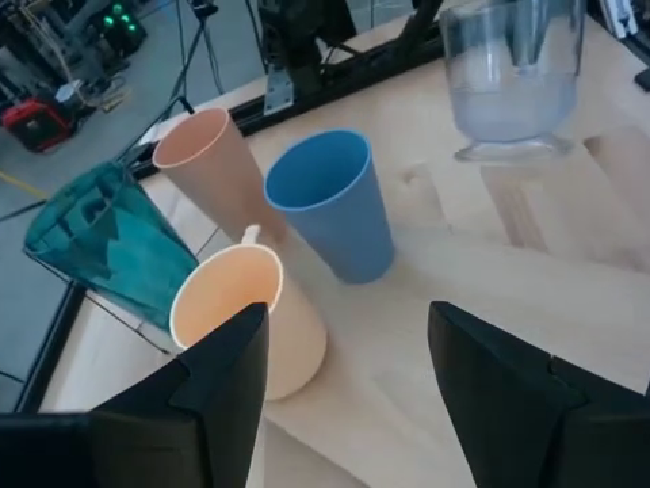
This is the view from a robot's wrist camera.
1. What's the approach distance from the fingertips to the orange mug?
~6.0 in
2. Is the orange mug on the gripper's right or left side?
left
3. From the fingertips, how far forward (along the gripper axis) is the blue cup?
~6.9 in
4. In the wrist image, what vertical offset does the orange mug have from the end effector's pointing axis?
down 3.8 in
